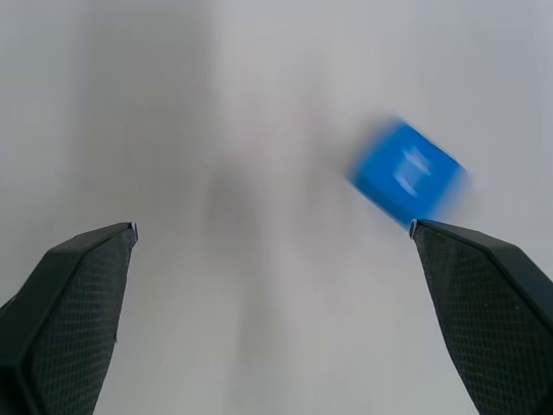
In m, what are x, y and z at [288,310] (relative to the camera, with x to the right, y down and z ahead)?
(0.004, 0.039, 0.155)

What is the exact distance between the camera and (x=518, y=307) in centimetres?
6.5

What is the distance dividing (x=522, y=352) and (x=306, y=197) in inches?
4.39

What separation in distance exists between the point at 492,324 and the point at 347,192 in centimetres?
10.4

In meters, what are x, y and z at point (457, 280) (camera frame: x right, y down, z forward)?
(0.036, 0.015, 0.083)

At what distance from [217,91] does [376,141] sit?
74 millimetres

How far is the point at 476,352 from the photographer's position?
76 millimetres

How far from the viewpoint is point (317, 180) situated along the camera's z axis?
0.172 metres

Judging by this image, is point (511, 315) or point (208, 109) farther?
point (208, 109)

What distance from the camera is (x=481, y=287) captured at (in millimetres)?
74

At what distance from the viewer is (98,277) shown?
0.251 ft

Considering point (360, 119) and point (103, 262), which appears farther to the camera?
point (360, 119)

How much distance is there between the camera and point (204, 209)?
161 millimetres

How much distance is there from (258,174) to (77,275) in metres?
0.110

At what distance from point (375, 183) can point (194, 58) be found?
98mm

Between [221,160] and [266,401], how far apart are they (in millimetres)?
94

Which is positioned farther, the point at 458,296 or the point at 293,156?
the point at 293,156

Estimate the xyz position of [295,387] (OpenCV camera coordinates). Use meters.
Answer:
(0.007, 0.064, 0.145)

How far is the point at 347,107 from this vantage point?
0.599 ft

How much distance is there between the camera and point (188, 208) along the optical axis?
16.0cm

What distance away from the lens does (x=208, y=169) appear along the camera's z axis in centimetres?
16.7
